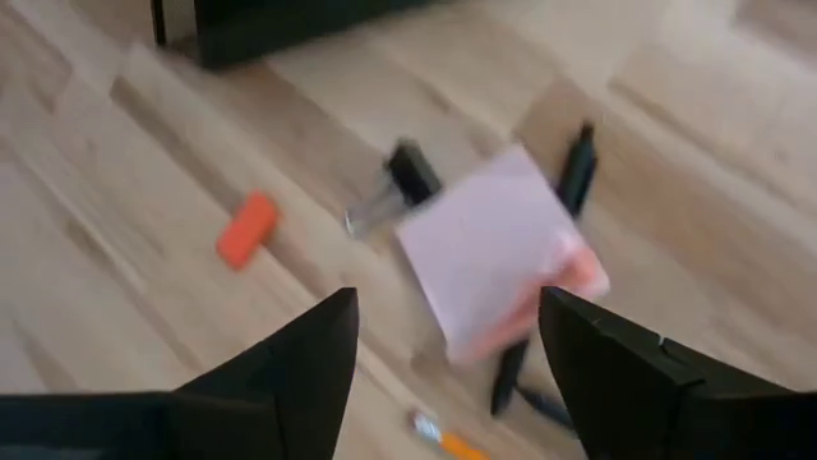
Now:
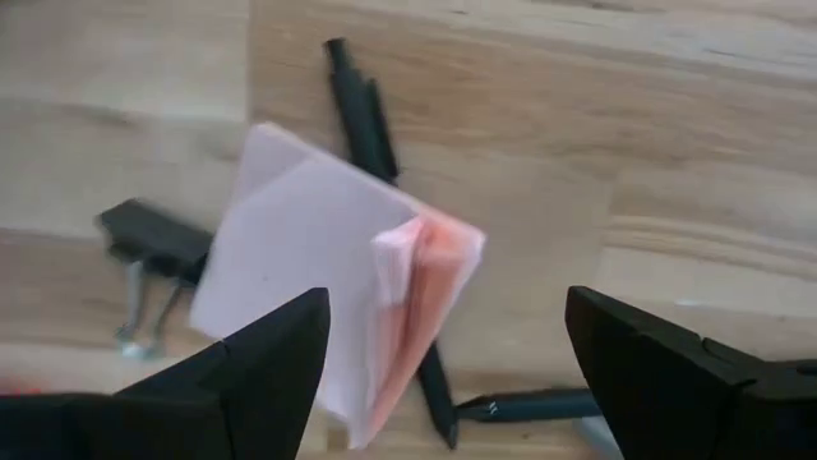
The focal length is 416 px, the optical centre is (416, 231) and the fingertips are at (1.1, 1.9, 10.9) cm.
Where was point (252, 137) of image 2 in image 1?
[505, 147]
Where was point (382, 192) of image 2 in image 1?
[562, 221]
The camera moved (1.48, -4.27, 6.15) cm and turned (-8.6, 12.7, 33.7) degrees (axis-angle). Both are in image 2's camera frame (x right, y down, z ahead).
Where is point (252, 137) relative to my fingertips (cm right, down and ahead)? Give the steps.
Same point in image 1: (505, 147)
Lens distortion: small
Without the rotation = (505, 147) rotated by (8.6, -12.7, -33.7) degrees = (336, 73)
Shift in x = 336 − 252 = 84 px
Pixels from centre = 336 − 416 = -80 px
Depth = (focal length × move right − pixels from centre × move ahead) / shift = (416 × 1.48 − (-80) × 6.15) / 84 = (615.68 − (-492)) / 84 = 1107.68 / 84 = 13.2 cm
Right of the camera = (x − centre x) × depth / focal length = (252 − 416) × 13.2 / 416 = -5.2 cm
Down from the camera = (y − centre y) × depth / focal length = (137 − 231) × 13.2 / 416 = -3.0 cm
From the fingertips = (right, down, depth) − fingertips = (-5.2, -3.0, 13.2) − (1.1, 1.9, 10.9) = (-6.3, -4.9, 2.3) cm
Between the fingers? no
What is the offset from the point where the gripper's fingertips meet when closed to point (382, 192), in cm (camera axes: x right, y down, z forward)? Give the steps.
Same point in image 1: (562, 221)
Lens distortion: small
Without the rotation = (562, 221) rotated by (8.6, -12.7, -33.7) degrees = (425, 111)
Shift in y = 111 − 192 = -81 px
Pixels from centre = 111 − 231 = -120 px
Depth = (focal length × move down − pixels from centre × move ahead) / shift = (416 × (-4.27) − (-120) × 6.15) / (-81) = (-1776.32 − (-738)) / (-81) = -1038.32 / (-81) = 12.8 cm
Right of the camera = (x − centre x) × depth / focal length = (382 − 416) × 12.8 / 416 = -1.0 cm
Down from the camera = (y − centre y) × depth / focal length = (192 − 231) × 12.8 / 416 = -1.2 cm
From the fingertips = (right, down, depth) − fingertips = (-1.0, -1.2, 12.8) − (1.1, 1.9, 10.9) = (-2.1, -3.1, 1.9) cm
Between the fingers? no
